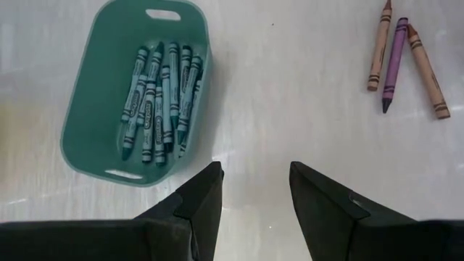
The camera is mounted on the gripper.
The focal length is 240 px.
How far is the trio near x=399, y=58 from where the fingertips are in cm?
The trio near x=399, y=58 is 19.9 cm away.
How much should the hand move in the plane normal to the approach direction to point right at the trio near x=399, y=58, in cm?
Shift 14.3 cm right and 4.7 cm up.
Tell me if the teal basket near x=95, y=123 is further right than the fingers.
No.
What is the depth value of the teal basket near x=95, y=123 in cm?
I'd estimate 22.0 cm.
